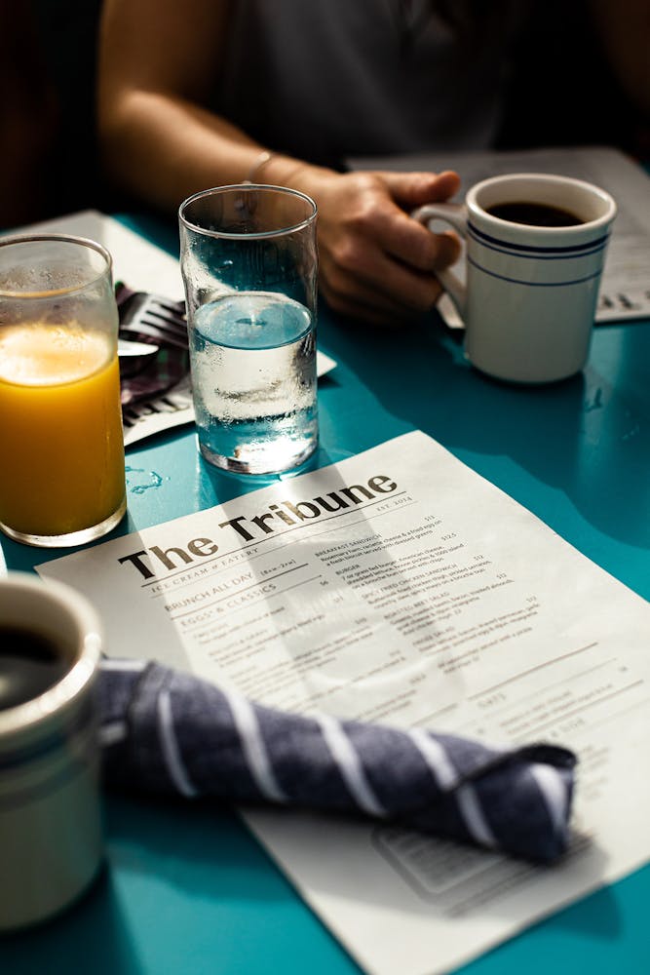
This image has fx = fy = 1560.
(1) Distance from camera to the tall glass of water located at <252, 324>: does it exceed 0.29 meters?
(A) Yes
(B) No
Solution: (A) Yes
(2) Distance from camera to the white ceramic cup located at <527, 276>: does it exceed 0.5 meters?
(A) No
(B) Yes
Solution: (B) Yes
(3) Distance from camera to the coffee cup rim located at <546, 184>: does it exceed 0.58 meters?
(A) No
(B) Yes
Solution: (B) Yes
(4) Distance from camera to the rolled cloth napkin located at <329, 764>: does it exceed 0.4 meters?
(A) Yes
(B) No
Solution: (A) Yes
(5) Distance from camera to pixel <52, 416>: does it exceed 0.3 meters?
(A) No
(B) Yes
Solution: (B) Yes
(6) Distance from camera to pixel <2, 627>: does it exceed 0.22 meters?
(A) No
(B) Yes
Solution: (B) Yes
